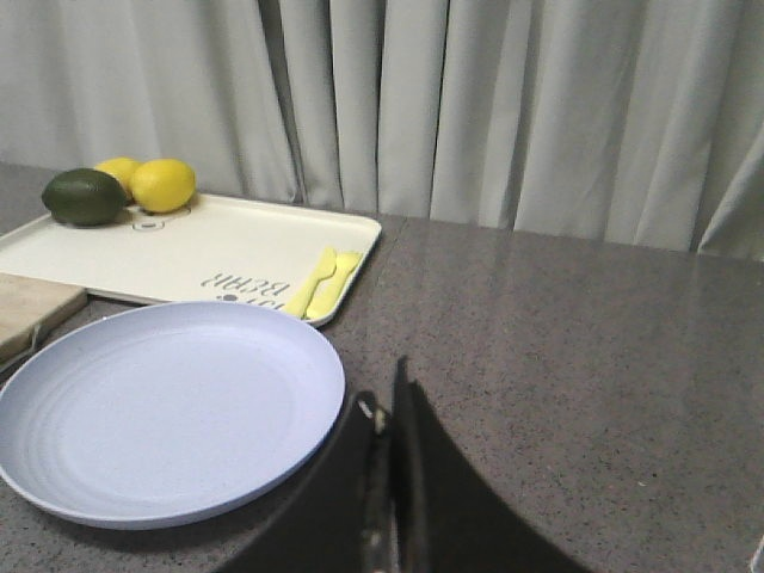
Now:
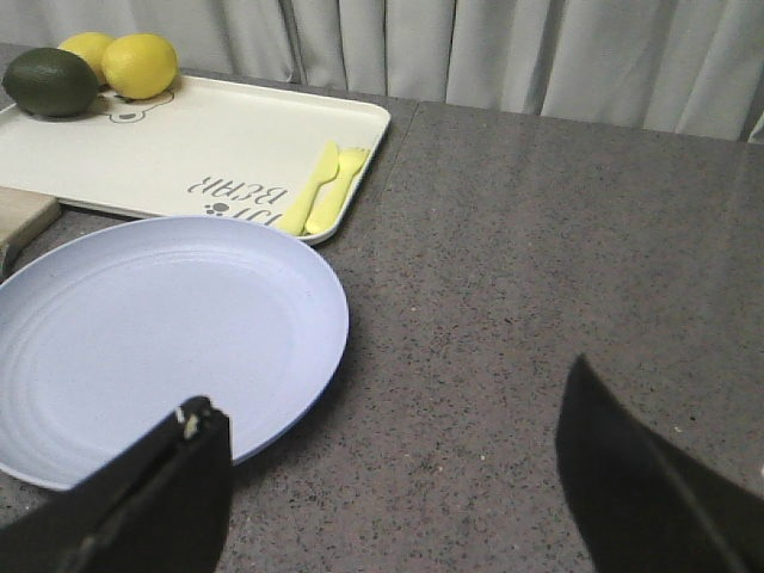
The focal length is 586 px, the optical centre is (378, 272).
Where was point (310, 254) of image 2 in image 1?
[312, 333]
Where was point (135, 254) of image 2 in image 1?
[154, 333]
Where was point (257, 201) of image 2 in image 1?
[263, 293]
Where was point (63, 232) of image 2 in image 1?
[89, 317]
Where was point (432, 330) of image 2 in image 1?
hidden
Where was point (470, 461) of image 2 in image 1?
hidden
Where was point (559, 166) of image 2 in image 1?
[530, 269]
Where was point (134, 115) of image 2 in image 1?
[154, 225]
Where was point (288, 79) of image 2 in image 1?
[292, 198]
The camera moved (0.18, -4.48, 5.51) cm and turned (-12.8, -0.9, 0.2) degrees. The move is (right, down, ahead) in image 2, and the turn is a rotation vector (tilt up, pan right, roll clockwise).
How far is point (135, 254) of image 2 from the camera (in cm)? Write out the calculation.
In image 1: (154, 333)
Lens distortion: small
Corrected for the turn = (154, 333) rotated by (12.8, 0.9, -0.2) degrees = (164, 202)
Disparity in y = 202 − 254 = -52 px
Pixels from centre = 202 − 272 = -70 px
Depth = (focal length × move down − pixels from centre × move ahead) / disparity = (586 × (-4.48) − (-70) × 5.51) / (-52) = (-2625.28 − (-385.7)) / (-52) = -2239.58 / (-52) = 43.1 cm
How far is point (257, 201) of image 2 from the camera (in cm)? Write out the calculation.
In image 1: (263, 293)
Lens distortion: small
Corrected for the turn = (263, 293) rotated by (12.8, 0.9, -0.2) degrees = (271, 161)
Disparity in y = 161 − 201 = -40 px
Pixels from centre = 161 − 272 = -111 px
Depth = (focal length × move down − pixels from centre × move ahead) / disparity = (586 × (-4.48) − (-111) × 5.51) / (-40) = (-2625.28 − (-611.61)) / (-40) = -2013.67 / (-40) = 50.3 cm
